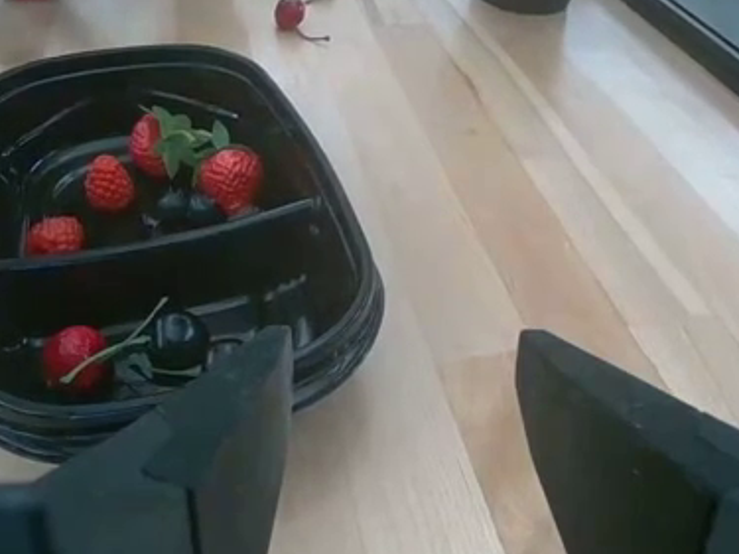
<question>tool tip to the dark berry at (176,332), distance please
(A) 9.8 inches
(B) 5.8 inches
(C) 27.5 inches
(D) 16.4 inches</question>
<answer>(B) 5.8 inches</answer>
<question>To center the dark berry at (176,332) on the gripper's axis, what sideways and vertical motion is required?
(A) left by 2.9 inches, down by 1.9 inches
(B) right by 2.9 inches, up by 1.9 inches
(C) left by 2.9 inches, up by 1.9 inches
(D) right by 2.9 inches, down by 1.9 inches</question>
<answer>(A) left by 2.9 inches, down by 1.9 inches</answer>
